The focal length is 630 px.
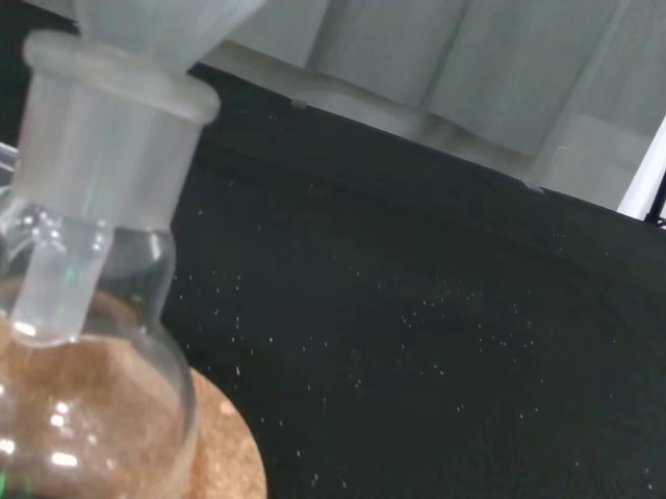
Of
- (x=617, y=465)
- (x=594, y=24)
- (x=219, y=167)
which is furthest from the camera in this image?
(x=594, y=24)

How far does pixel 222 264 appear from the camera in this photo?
10.26 inches

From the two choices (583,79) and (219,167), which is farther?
(583,79)

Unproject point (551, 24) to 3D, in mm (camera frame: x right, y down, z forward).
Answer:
(349, -368, 1041)

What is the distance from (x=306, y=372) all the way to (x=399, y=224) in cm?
21.2

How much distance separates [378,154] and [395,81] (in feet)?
1.745

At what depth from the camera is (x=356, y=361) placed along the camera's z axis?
0.225 meters

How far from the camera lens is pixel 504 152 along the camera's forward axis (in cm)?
112.9

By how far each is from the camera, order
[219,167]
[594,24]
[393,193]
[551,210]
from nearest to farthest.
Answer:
[219,167]
[393,193]
[551,210]
[594,24]

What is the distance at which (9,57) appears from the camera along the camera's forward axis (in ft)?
1.489

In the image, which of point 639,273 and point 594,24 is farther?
point 594,24

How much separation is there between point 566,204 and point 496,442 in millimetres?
550

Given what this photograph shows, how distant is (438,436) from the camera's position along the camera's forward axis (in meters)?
0.200

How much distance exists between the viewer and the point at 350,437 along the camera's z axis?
0.184m

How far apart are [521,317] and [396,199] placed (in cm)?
16.5

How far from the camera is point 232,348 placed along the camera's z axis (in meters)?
0.205

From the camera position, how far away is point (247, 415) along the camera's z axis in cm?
17.7

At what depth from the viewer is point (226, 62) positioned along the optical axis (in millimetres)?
1061

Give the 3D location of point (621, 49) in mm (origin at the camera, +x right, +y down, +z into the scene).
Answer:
(474, -335, 1066)

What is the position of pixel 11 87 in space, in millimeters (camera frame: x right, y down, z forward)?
(-196, -99, 388)

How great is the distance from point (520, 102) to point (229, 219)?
2.949 ft

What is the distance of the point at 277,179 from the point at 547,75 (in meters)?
0.816

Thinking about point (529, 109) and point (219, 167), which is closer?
point (219, 167)
